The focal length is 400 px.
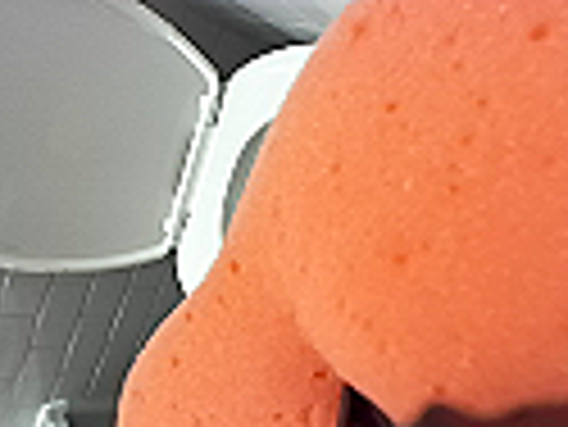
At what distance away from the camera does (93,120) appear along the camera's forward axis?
52.3 cm

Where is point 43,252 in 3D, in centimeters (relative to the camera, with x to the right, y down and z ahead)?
(-31.0, 5.0, 53.4)

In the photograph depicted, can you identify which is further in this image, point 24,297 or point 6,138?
point 24,297

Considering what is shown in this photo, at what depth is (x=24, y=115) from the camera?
1.579 ft

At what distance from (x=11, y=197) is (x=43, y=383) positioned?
0.601 metres

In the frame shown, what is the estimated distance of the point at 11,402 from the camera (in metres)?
0.881

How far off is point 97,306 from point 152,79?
1.918 ft

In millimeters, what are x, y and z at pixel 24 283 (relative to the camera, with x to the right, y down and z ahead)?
(-501, 137, 803)

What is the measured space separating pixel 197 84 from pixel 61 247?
287mm

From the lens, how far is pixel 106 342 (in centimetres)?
96.0

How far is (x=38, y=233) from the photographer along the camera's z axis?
1.727 feet

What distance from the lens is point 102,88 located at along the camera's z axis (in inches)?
20.33

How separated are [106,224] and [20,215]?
9.8 cm

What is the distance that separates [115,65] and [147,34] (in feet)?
0.187

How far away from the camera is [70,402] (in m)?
0.965

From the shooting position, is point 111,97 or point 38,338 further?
point 38,338

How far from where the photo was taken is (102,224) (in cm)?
56.5

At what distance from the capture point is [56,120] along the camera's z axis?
0.501 m

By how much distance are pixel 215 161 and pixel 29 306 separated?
54.5 cm

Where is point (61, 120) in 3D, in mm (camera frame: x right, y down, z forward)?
(-271, -114, 504)

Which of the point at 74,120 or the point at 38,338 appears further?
the point at 38,338
